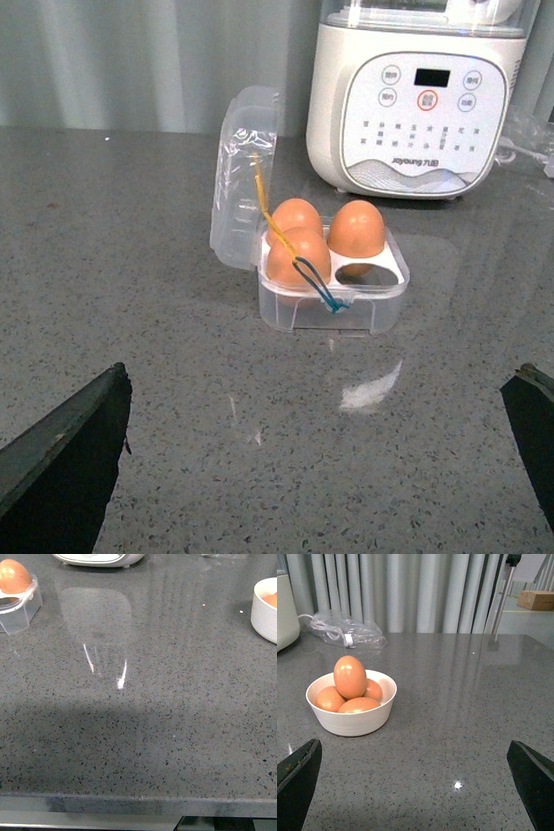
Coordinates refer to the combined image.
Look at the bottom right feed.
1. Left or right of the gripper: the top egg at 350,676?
Left
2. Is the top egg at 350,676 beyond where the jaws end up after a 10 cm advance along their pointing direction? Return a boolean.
True
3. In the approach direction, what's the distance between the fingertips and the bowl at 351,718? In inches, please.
5.5 in
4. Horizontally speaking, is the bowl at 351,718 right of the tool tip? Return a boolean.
False
